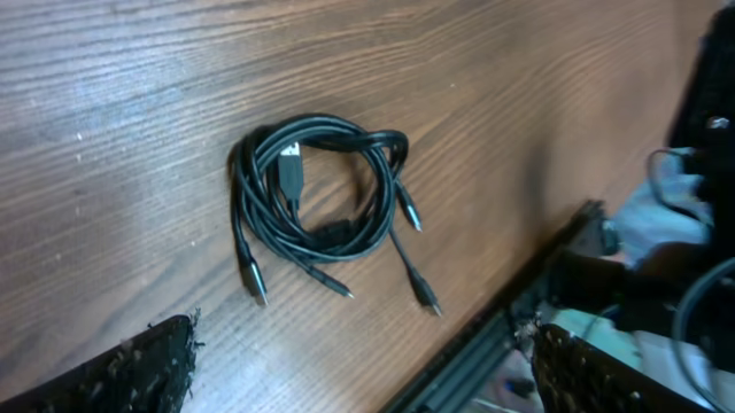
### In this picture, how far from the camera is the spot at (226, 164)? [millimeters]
232 mm, roughly.

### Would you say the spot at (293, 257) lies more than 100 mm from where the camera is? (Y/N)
Y.

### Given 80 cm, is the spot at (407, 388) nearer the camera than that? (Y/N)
Y.

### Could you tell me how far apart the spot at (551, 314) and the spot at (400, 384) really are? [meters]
Just about 0.208 m.

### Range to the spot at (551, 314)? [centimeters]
It's about 42.7 cm away.

